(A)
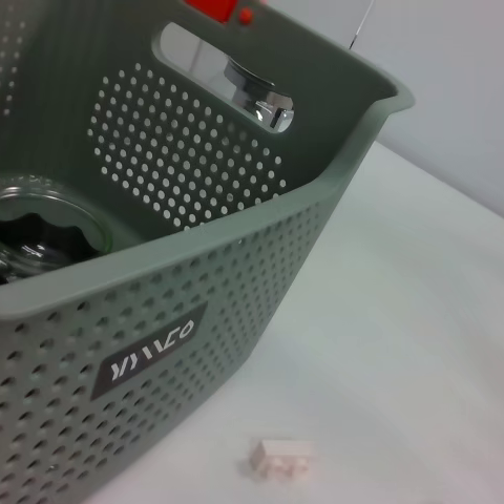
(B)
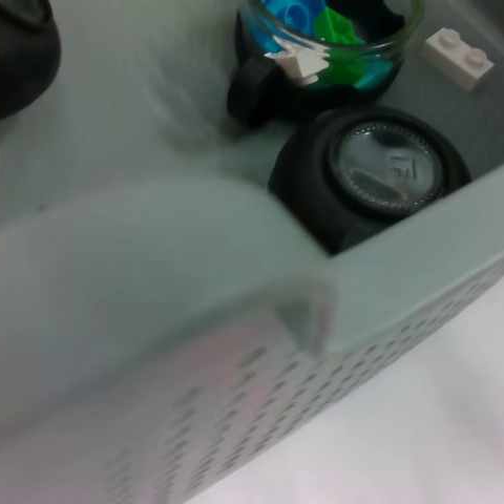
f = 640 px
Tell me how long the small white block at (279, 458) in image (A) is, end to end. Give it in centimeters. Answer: Roughly 3.4 cm
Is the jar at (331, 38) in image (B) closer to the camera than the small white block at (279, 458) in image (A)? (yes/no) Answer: Yes
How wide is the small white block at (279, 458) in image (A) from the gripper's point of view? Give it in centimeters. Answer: Roughly 2.1 cm
